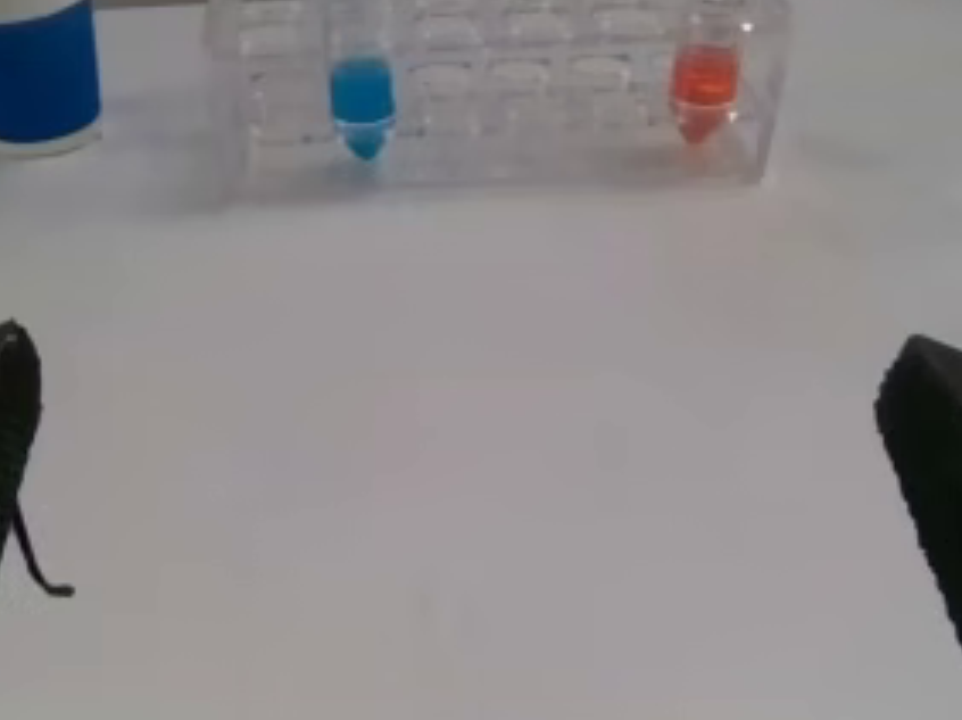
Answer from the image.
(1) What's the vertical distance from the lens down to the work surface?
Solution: It's 249 millimetres up.
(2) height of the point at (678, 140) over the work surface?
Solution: It's 16 millimetres up.
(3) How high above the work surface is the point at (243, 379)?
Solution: Its height is 0 millimetres.
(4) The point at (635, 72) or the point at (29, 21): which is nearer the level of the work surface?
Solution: The point at (635, 72) is lower.
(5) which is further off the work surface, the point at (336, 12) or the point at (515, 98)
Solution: It's the point at (336, 12).
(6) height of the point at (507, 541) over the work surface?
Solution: Its height is 0 millimetres.
